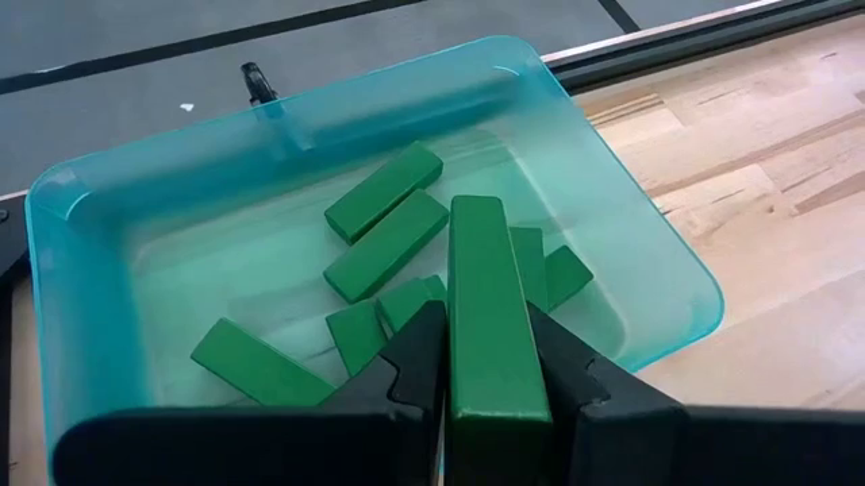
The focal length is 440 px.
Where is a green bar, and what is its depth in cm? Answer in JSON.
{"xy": [569, 276], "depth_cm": 23.3}
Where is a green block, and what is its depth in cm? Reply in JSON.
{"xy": [272, 378], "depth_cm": 20.4}
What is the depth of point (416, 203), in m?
0.25
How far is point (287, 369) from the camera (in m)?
0.21
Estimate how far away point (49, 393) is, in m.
0.16
